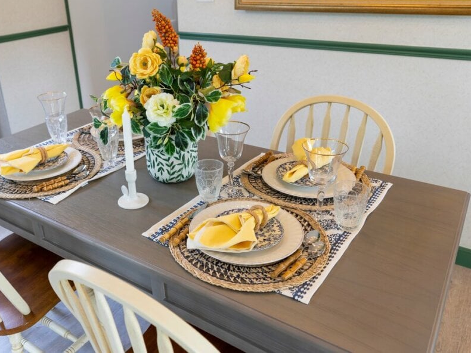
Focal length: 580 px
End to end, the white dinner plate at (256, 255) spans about 0.27m.
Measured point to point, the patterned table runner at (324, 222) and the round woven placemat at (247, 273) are 0.30m apart.
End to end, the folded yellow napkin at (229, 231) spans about 0.23m.
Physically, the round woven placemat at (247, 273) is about 0.33m in length.
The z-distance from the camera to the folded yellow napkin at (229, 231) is 1.40m.
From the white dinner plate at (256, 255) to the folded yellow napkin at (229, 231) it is 0.09m.
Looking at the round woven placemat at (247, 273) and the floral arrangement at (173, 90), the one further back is the floral arrangement.
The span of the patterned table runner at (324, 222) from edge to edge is 0.35m.
